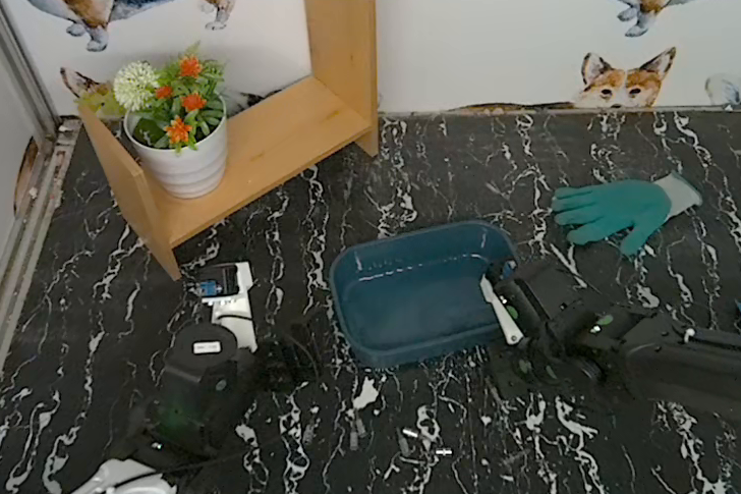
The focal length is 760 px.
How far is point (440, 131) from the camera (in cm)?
122.8
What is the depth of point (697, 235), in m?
1.090
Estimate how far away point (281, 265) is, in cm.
106.0
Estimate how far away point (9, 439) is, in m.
0.907
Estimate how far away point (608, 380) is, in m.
0.673
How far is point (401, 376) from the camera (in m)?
0.953
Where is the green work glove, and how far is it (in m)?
(638, 211), 1.101 m
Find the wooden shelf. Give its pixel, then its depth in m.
(284, 130), 1.162 m
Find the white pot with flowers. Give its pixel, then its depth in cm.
(174, 112), 94.4 cm
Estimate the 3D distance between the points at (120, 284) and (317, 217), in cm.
28.8
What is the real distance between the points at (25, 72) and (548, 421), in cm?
90.4
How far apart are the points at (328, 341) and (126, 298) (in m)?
0.284
